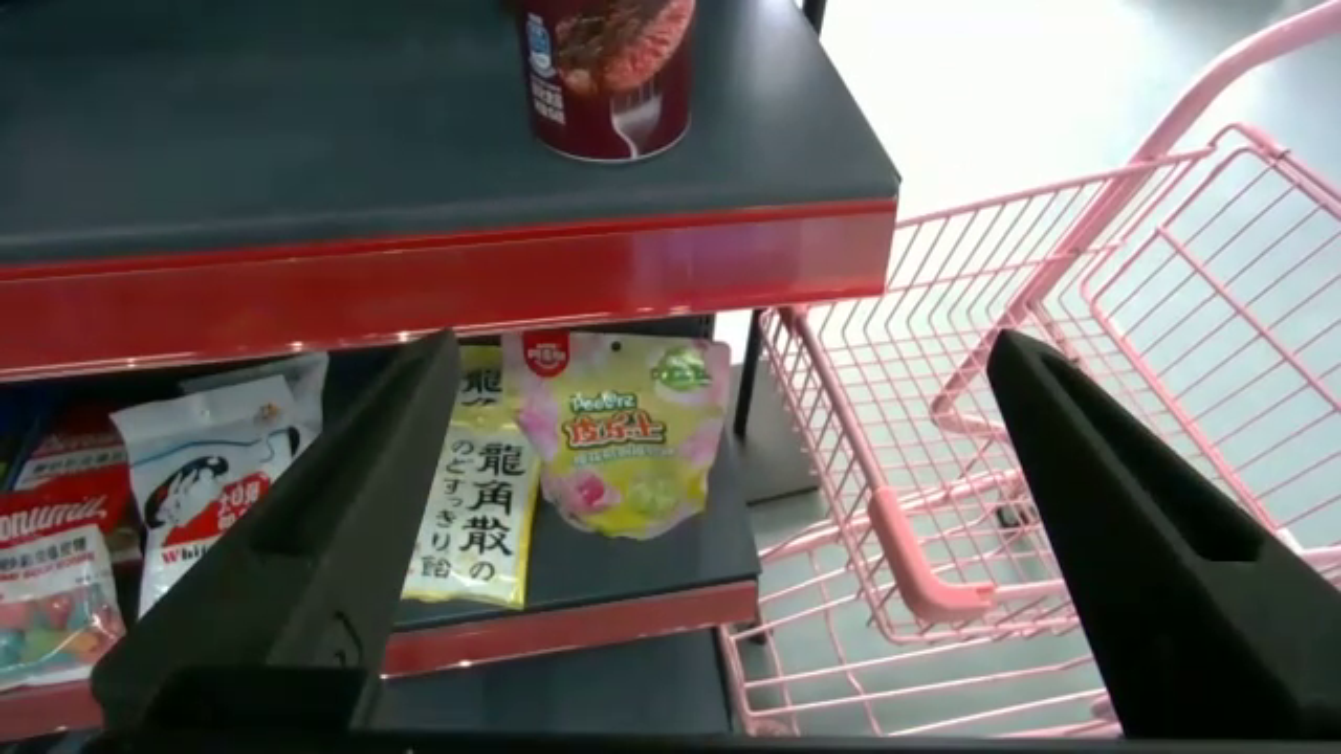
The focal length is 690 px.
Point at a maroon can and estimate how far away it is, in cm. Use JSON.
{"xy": [608, 45], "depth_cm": 24.1}
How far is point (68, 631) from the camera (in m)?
0.540
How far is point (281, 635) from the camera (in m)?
0.066
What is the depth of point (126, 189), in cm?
25.6
